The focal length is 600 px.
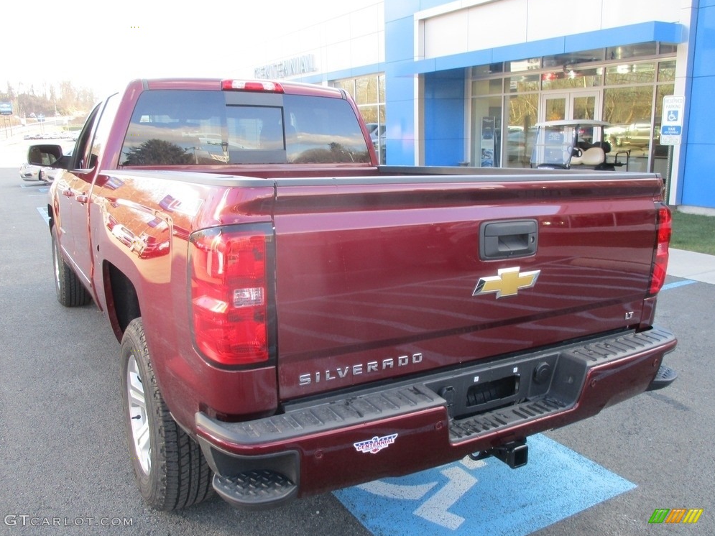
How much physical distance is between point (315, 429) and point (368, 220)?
76 centimetres

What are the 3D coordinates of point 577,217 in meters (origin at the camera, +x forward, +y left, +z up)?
(2.67, -0.97, 0.22)

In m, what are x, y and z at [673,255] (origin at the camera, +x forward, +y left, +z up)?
(8.71, -4.55, 0.18)

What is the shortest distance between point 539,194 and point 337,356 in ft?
3.67

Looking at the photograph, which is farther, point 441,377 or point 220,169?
point 220,169

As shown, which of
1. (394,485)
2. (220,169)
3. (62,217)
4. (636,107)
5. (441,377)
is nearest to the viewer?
(441,377)

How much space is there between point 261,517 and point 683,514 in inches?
81.2

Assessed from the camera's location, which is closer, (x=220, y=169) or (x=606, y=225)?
(x=606, y=225)

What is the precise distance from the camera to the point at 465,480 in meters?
3.26

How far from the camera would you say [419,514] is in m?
2.96

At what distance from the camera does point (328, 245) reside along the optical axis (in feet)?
6.98

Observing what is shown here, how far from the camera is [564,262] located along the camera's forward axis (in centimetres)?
266

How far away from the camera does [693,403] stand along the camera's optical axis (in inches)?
162

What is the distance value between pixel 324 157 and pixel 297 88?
544mm

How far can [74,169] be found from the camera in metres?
4.69

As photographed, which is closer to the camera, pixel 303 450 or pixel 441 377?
pixel 303 450

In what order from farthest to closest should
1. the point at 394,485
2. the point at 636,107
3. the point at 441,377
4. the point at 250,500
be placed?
the point at 636,107 → the point at 394,485 → the point at 441,377 → the point at 250,500

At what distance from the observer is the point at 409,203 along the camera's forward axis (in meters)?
2.29

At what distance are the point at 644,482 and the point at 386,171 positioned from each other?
9.01 feet

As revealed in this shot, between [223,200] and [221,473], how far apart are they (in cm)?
96

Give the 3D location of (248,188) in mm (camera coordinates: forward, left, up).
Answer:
(2006, 363, 264)

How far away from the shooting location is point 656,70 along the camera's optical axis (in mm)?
13862

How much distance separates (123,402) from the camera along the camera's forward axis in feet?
10.4
